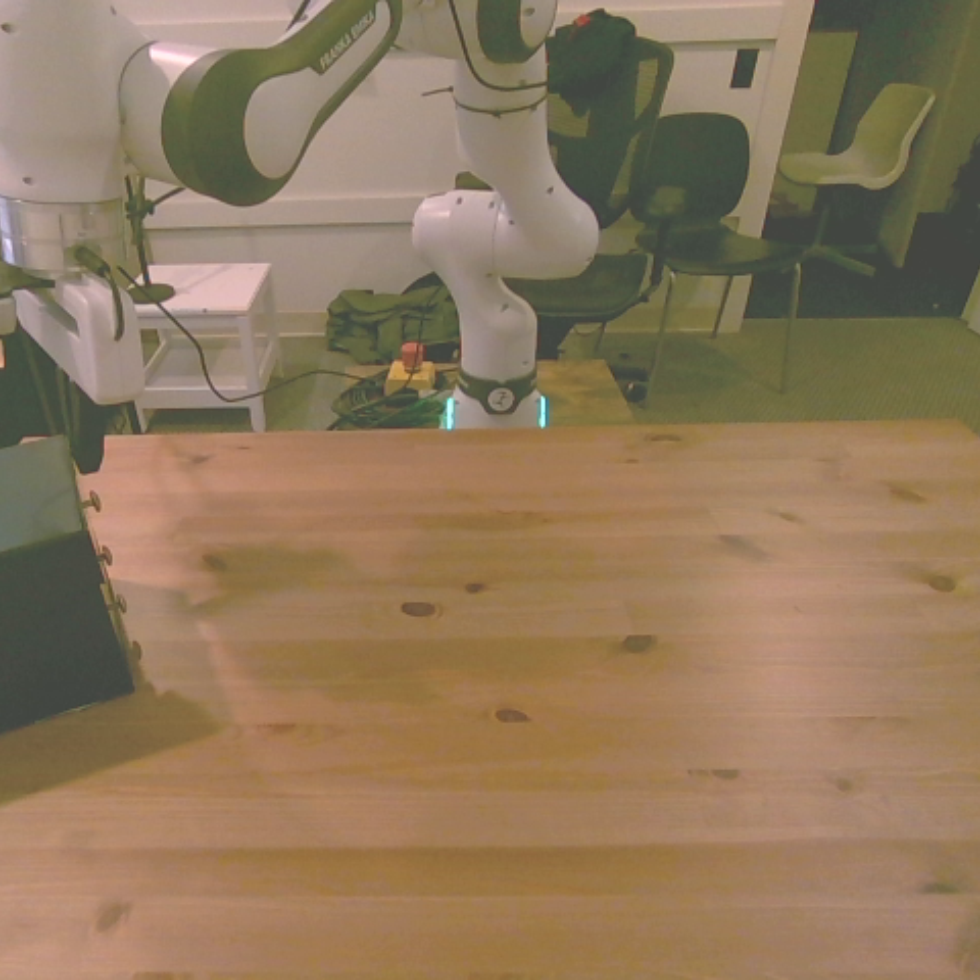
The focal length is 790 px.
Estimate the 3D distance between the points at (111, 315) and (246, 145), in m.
0.142
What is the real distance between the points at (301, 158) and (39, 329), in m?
0.243
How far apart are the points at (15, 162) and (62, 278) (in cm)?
7.7
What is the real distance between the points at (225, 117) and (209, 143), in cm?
2.0
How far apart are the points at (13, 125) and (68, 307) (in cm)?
11.5
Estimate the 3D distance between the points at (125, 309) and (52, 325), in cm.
9.2
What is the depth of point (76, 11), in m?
0.489
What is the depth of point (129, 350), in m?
0.541
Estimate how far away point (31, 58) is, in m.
0.484
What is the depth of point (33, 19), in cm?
47.8
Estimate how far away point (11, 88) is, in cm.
49.1
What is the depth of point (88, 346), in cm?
52.8
